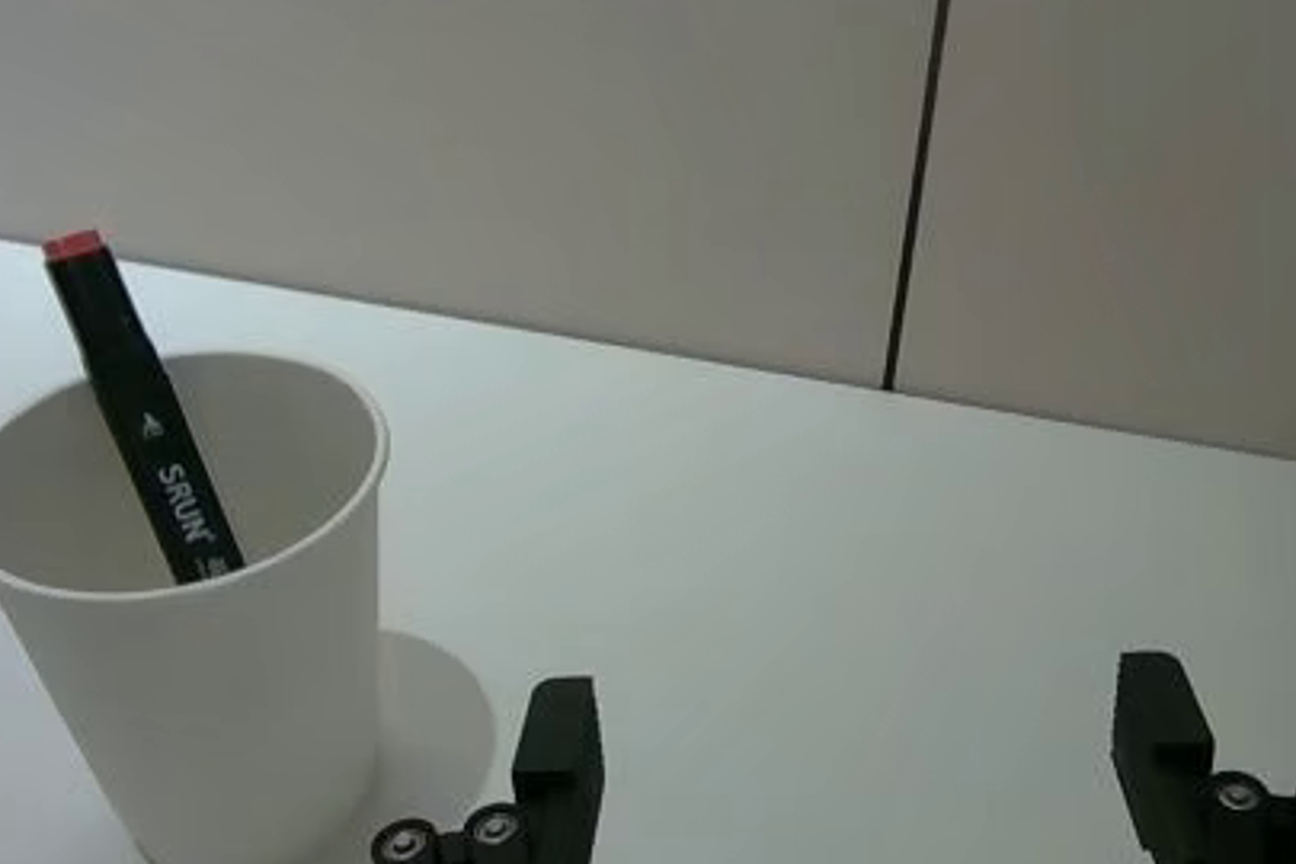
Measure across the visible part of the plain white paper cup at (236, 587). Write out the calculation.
Real size ≈ 8.0 cm
Endpoints: (51, 700), (377, 502)
Size in the image = sqrt((377 - 51)^2 + (700 - 502)^2) = 381 px
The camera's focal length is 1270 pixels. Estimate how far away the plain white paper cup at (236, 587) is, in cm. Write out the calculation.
Distance from the camera = focal length * real size / size in the image = 1270 * 8.0 / 381 = 26.7 cm
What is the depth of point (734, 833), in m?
0.353
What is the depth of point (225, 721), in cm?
27.6
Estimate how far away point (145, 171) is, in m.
0.530
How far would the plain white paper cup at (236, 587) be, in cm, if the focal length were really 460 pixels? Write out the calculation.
Distance from the camera = focal length * real size / size in the image = 460 * 8.0 / 381 = 9.7 cm
